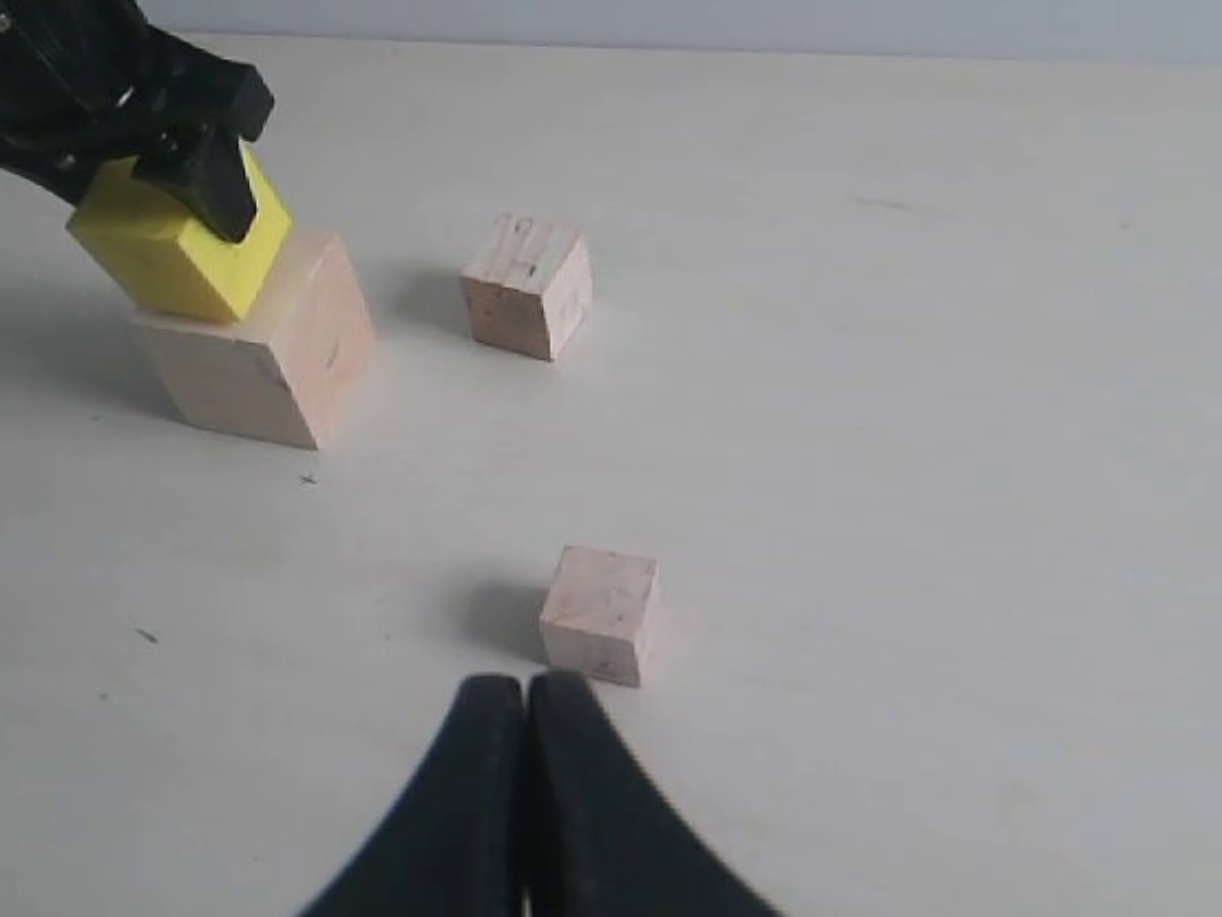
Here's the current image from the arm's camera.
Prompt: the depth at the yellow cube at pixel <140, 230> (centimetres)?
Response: 46.1 cm.

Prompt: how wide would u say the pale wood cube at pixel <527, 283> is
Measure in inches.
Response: 2.8 in.

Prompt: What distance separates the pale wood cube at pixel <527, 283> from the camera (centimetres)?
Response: 53.7 cm.

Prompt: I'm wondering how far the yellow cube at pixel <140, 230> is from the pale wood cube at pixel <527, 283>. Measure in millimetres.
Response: 181 mm.

